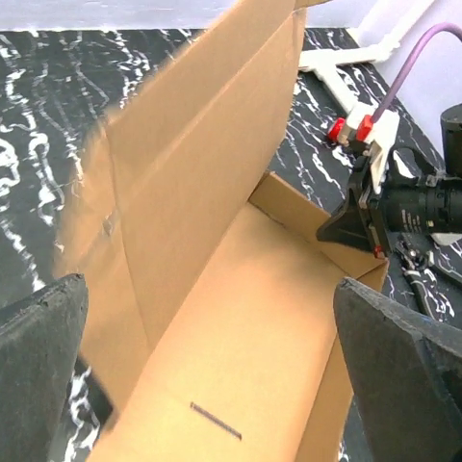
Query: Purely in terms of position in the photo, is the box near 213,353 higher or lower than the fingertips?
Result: The box near 213,353 is lower in the photo.
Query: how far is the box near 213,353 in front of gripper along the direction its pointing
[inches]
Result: Looks like 3.9 in.
